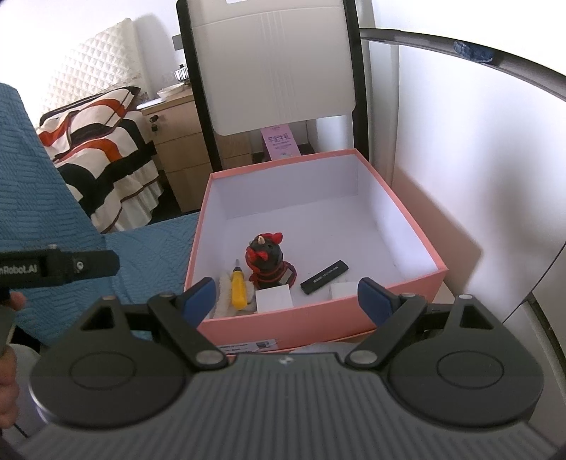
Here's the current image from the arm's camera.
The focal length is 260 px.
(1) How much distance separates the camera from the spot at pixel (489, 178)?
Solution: about 248 mm
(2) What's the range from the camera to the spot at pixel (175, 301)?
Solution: about 88 mm
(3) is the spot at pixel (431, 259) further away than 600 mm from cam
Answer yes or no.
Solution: no
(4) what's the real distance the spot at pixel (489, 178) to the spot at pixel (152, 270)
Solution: about 603 mm
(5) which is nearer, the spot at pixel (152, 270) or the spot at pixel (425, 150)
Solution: the spot at pixel (425, 150)
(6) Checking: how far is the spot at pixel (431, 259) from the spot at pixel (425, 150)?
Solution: about 189 mm
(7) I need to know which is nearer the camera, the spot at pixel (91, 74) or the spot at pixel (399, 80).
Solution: the spot at pixel (399, 80)
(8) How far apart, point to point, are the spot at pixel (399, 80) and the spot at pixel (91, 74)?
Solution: about 1478 mm
